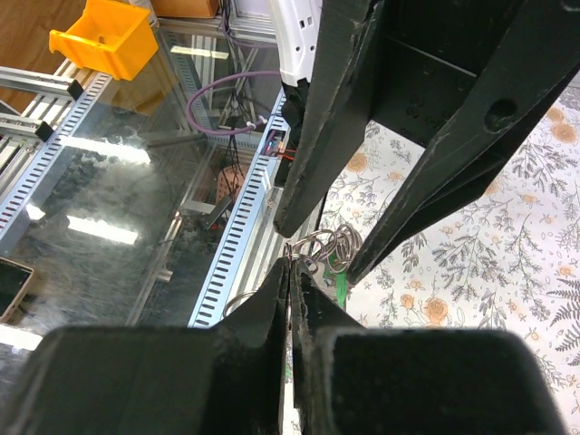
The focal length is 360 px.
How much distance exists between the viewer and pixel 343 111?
13.6 cm

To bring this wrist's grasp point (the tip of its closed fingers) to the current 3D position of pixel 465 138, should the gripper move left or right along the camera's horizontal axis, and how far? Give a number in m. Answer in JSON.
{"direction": "right", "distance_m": 0.055}

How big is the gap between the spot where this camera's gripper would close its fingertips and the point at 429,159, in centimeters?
6.8

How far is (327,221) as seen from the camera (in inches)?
20.96

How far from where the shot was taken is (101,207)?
0.56m

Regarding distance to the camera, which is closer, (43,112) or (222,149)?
(222,149)

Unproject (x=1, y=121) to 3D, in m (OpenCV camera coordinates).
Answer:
(-0.512, -0.175, 0.615)

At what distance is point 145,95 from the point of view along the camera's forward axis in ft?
2.19

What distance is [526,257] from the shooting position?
493mm

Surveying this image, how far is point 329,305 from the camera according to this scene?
9.4cm

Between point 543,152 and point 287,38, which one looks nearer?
point 287,38

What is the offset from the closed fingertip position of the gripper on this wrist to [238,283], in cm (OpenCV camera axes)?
(-7.5, 6.7, 34.6)

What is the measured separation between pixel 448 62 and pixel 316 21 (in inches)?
13.28

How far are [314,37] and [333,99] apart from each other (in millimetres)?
342

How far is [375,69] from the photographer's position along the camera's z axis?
0.14 metres

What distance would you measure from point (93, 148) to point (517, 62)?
66.7 centimetres

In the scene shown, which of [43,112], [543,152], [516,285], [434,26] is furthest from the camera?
[43,112]

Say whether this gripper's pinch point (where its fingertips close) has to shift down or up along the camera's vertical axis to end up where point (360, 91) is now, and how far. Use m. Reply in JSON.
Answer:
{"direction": "up", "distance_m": 0.070}

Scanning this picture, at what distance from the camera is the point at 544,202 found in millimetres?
530

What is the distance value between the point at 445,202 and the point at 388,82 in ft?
0.19

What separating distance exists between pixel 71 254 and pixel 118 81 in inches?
14.26

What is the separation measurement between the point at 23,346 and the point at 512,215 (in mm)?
714

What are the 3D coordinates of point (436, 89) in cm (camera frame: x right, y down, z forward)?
(5.8, -5.4, 14.3)

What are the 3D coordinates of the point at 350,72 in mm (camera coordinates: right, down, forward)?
(20, -53, 126)

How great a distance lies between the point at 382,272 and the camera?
19.43 inches

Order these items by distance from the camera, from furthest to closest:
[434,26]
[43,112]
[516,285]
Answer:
[43,112] → [516,285] → [434,26]
